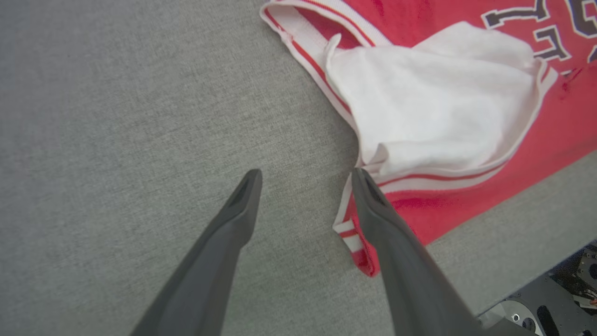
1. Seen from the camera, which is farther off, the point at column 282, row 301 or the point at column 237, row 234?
point at column 282, row 301
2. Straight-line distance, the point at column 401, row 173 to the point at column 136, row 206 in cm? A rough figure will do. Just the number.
15
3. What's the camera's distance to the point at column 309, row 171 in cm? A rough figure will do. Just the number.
14
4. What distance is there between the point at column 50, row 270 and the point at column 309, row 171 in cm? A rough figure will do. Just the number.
16
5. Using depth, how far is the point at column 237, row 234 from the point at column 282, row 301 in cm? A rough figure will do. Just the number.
8
